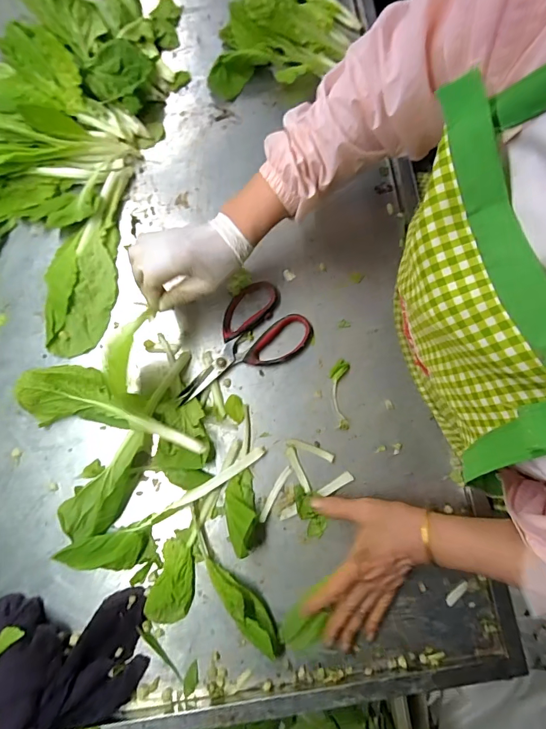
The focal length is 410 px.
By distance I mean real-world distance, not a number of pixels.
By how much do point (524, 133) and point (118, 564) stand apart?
20.70 inches

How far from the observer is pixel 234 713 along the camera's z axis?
0.422 meters

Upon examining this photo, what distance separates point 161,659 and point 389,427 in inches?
14.41

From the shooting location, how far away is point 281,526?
1.558 ft

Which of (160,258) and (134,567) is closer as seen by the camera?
(160,258)

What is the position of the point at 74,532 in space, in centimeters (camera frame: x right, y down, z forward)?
(-22.8, 19.3, 46.8)

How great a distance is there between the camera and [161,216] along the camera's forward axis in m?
0.551

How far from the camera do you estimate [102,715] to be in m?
0.425

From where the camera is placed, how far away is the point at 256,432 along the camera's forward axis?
496 millimetres

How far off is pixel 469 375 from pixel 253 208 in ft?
0.933

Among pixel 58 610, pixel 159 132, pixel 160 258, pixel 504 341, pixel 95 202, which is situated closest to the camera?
pixel 504 341

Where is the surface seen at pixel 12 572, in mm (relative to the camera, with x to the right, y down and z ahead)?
(-300, 240, 470)

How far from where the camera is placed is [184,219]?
1.807 ft

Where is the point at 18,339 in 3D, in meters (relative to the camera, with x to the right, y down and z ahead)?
(-0.326, -0.032, 0.521)

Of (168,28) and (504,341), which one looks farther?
(168,28)

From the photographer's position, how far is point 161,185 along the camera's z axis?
55.7cm

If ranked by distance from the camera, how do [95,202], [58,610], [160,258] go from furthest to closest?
[95,202] → [58,610] → [160,258]

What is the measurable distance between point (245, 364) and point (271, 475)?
13.8cm

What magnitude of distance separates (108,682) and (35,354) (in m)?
0.384

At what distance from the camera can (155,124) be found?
1.882 feet

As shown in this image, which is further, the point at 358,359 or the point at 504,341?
the point at 358,359

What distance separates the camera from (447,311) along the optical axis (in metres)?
0.241

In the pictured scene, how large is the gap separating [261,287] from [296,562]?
0.334m
